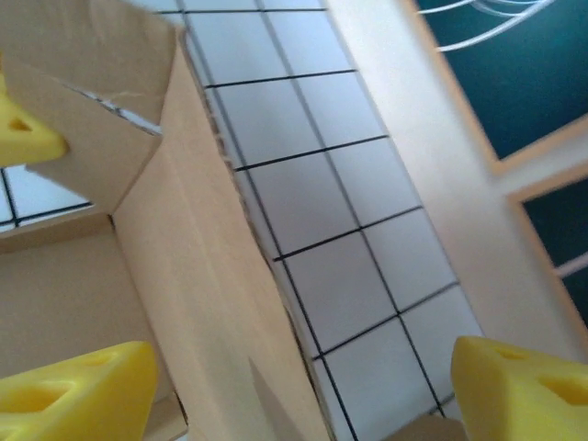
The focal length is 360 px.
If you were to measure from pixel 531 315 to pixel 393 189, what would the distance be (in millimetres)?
194

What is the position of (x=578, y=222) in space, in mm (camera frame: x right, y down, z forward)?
(241, -1, 304)

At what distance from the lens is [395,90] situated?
433 mm

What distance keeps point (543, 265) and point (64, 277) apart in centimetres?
42.0

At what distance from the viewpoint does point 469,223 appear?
39.6 centimetres

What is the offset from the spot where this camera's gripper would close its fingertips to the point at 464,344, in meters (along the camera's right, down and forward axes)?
(0.039, -0.006, -0.007)

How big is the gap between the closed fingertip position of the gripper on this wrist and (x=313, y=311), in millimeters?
264

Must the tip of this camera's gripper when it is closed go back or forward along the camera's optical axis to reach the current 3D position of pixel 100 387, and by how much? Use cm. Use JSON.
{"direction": "back", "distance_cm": 2.3}

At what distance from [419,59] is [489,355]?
0.39 m

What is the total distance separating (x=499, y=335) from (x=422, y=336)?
9.2 cm

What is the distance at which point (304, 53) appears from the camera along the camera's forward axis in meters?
0.45

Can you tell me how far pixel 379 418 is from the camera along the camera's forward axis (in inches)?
13.48

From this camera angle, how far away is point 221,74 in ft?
1.31

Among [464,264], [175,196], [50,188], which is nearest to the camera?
[175,196]

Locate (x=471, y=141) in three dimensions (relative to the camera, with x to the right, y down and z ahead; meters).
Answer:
(0.182, -0.084, 0.368)

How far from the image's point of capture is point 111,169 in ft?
0.48

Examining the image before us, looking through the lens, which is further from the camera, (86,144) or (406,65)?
(406,65)

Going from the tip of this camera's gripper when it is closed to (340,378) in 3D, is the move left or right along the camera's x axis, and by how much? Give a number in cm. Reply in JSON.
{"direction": "right", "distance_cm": 4.2}

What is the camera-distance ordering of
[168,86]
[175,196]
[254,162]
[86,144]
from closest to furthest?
[168,86] < [175,196] < [86,144] < [254,162]

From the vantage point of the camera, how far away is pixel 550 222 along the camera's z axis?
32.4 centimetres

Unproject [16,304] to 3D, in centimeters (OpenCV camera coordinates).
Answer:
(-20.6, 6.0, 26.7)

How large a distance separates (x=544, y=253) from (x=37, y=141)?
0.39 meters

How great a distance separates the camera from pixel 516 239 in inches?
13.94

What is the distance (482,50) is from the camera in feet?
1.09

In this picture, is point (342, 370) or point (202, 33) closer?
point (342, 370)

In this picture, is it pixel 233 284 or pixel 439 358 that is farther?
pixel 439 358

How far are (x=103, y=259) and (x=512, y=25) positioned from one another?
0.40m
